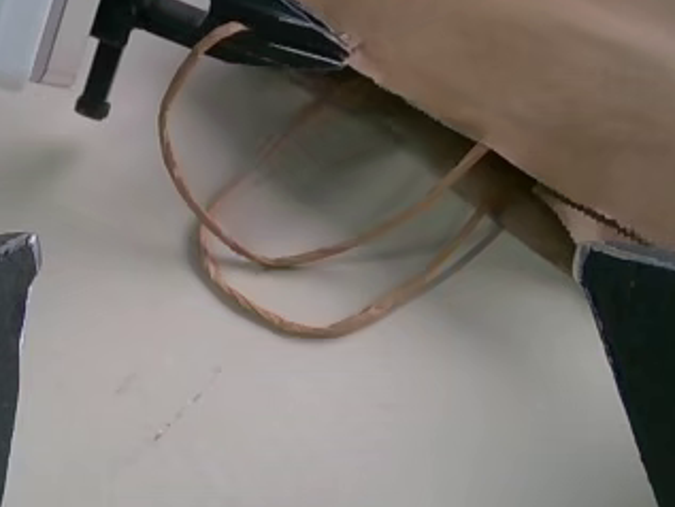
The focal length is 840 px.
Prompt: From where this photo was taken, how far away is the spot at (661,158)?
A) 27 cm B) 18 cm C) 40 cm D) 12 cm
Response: A)

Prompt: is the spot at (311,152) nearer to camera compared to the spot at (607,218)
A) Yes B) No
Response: B)

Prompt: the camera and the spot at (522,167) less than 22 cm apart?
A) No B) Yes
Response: A)

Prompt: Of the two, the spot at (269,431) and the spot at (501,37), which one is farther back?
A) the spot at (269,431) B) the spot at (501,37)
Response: B)

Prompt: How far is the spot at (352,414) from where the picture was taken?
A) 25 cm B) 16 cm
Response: A)

